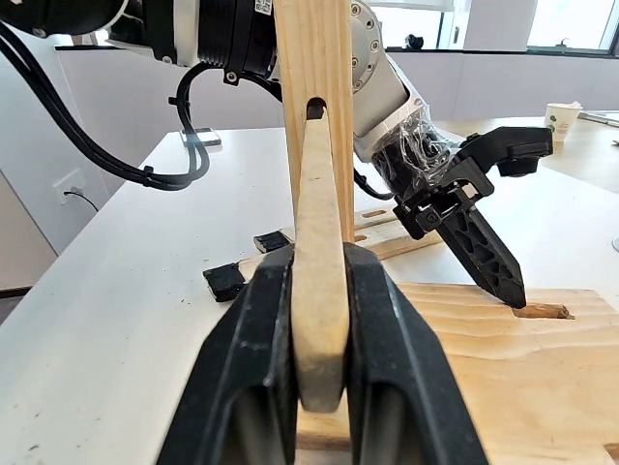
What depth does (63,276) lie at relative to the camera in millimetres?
271

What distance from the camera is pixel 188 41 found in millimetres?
168

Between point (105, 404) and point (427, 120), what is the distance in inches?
10.79

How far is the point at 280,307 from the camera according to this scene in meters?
0.062

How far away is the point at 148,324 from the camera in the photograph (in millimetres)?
220

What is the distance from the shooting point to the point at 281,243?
0.969ft

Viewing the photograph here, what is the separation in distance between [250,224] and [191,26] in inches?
8.49

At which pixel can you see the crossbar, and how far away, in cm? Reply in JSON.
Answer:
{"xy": [320, 193], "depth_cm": 9.7}

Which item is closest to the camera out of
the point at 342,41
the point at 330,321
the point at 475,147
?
the point at 330,321

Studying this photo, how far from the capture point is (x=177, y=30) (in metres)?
0.164

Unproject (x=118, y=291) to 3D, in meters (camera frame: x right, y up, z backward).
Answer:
(-0.172, -0.044, -0.254)

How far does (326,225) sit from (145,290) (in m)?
0.233

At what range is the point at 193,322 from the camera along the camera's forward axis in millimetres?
220

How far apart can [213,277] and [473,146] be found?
22.0 cm

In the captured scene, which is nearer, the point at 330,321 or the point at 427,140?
the point at 330,321

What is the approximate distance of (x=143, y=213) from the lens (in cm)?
38.4

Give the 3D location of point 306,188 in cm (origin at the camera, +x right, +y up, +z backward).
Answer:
(-0.4, 1.8, -10.0)

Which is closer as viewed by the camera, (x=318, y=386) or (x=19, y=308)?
(x=318, y=386)
